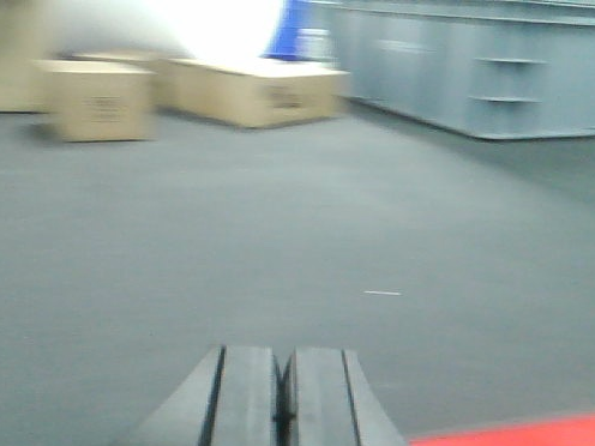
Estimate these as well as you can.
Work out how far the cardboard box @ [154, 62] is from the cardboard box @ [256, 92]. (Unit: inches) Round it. 7 in.
